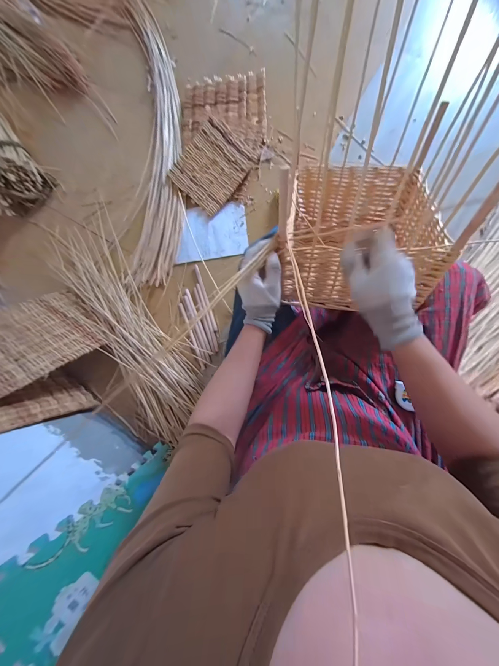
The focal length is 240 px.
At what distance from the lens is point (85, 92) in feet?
3.40

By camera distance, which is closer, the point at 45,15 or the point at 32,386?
the point at 32,386

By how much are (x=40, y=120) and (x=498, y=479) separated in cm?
184.1

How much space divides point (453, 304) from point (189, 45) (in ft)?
4.66

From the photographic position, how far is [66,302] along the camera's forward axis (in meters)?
0.93

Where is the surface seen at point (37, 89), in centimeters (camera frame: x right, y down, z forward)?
(-93.6, -107.6, 105.7)

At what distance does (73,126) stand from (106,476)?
4.609 feet

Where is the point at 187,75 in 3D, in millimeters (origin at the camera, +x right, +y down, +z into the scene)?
(-255, -1056, 979)

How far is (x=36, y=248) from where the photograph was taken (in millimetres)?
1043

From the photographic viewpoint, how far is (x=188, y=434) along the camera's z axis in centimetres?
36.0

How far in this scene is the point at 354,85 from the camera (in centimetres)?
110.4

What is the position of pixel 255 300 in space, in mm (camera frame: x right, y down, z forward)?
(11, -58, 423)

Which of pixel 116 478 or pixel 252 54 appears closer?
pixel 116 478

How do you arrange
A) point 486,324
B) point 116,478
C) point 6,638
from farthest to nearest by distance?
point 486,324
point 116,478
point 6,638

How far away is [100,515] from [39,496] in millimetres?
134

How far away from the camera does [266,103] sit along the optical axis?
936 mm

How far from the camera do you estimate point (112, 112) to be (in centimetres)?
103.4

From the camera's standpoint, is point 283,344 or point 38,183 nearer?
point 283,344

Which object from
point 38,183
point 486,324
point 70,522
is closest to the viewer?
point 70,522

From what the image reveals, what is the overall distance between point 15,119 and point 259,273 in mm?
1488

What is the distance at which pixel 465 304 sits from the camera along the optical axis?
439 millimetres

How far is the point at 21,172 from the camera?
95.4 cm

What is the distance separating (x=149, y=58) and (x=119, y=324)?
1.13 meters
